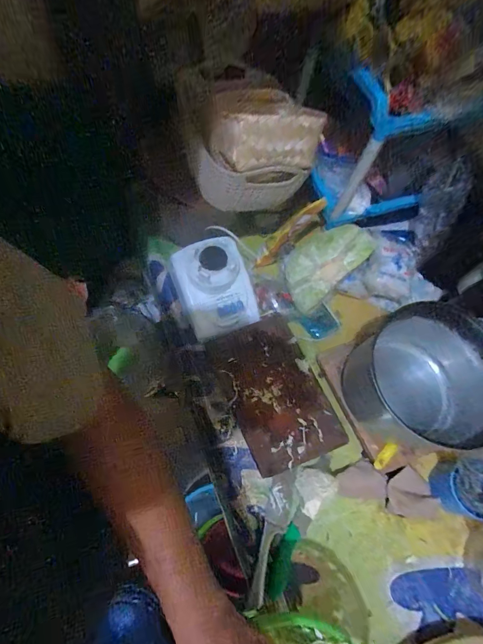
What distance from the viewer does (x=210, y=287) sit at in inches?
26.66

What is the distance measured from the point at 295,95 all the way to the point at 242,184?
1.082 feet

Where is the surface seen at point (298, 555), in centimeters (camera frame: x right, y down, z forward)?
(9.4, 41.0, 56.6)

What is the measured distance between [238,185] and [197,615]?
58.2cm

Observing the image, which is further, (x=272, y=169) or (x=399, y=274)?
(x=399, y=274)

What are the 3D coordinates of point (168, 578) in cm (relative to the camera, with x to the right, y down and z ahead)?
(-7.0, 23.9, 28.0)

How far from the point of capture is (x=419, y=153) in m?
0.77

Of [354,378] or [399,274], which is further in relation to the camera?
[399,274]

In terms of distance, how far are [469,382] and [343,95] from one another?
60.6 centimetres

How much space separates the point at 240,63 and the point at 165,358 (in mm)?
580

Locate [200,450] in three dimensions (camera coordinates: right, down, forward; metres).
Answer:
(-0.087, 0.252, 0.627)

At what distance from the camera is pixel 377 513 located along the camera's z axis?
617 mm

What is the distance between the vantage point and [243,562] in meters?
0.54

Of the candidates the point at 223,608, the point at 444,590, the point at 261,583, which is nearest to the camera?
the point at 223,608

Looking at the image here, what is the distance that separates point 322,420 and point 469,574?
1.146 feet

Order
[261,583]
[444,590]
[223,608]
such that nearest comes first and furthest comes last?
[223,608], [261,583], [444,590]

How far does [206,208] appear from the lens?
705mm

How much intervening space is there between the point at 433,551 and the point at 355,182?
67.9 centimetres

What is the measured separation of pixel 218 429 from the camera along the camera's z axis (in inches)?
25.00

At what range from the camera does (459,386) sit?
635 millimetres

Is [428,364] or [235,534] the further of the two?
[428,364]

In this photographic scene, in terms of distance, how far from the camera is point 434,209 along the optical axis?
0.83m

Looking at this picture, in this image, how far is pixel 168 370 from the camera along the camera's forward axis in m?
0.69
